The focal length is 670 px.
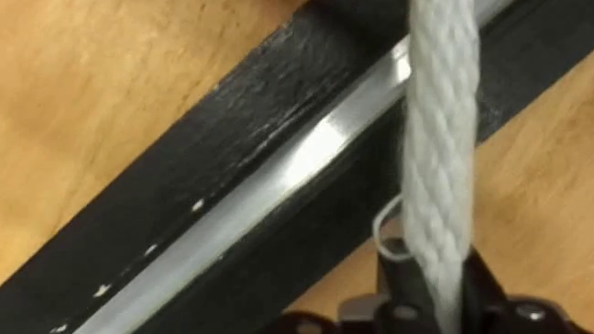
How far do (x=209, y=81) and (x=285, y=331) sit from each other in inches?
6.58

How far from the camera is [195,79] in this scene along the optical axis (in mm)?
269

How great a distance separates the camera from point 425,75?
0.146 m

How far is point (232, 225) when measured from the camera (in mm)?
217

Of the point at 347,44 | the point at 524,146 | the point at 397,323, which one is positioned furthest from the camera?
the point at 524,146

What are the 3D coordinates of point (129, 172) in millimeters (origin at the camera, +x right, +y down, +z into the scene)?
(-53, 2, 216)

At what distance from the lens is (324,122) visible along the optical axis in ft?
0.693

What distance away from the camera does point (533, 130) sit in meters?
0.264

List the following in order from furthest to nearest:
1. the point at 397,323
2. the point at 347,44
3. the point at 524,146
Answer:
1. the point at 524,146
2. the point at 347,44
3. the point at 397,323

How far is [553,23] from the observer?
0.663 feet

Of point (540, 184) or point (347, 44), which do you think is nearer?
point (347, 44)

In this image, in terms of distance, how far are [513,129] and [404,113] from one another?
0.075 meters

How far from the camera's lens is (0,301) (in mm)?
224

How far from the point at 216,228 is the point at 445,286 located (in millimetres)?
93

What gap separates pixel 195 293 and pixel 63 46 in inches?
4.61

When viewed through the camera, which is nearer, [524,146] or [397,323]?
[397,323]

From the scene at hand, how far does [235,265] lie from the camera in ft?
0.715

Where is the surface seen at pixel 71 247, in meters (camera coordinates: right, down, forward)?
(-0.074, 0.026, 0.220)

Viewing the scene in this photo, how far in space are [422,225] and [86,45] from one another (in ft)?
0.575

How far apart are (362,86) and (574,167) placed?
0.108 meters

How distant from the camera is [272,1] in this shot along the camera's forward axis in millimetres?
263

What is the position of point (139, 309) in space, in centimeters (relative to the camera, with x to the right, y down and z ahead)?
(-5.2, 4.7, 22.2)

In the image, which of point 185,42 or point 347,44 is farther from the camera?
point 185,42
